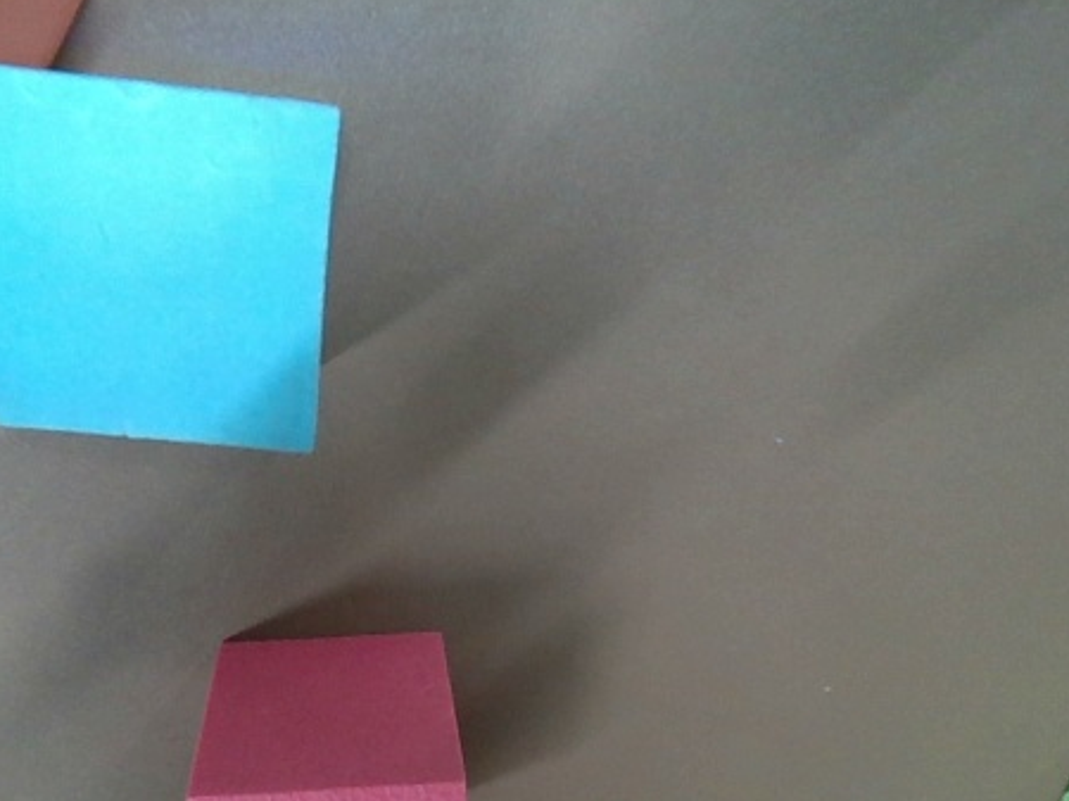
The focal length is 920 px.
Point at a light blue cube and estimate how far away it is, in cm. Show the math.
Pixel: (143, 222)
Edge pixels: (112, 432), (143, 82)
Size in the image = sqrt((143 - 112)**2 + (432 - 82)**2) = 351 px
Physical size ~ 5.8 cm
Depth = focal length * physical size / size in the image = 920 * 5.8 / 351 = 15.2 cm
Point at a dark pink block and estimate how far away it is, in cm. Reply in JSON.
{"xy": [329, 790], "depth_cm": 19.6}
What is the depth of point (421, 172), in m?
0.202
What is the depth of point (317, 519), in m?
0.234
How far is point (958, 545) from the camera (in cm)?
24.3
